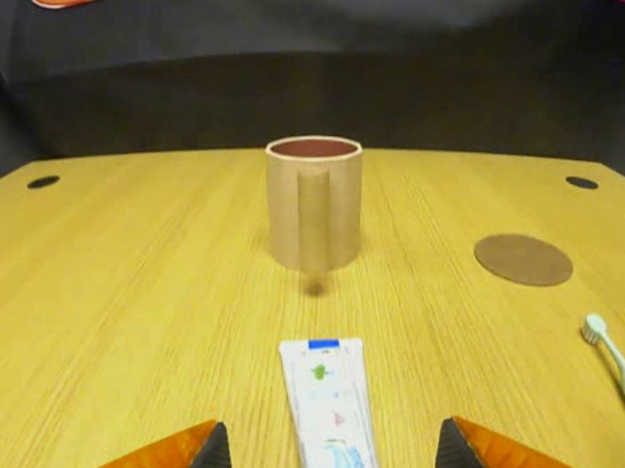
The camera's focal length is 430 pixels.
For a 15 centimetres opening, is the tan cup at column 309, row 161 narrow enough? Yes or no? Answer: Yes.
Which is the far one, the round brown coaster at column 511, row 254 or the toothpaste at column 327, row 452? Answer: round brown coaster
Checking: how far is the tan cup at column 309, row 161 from my camera right now in cm? Round it. Leave out the unit. Answer: 27
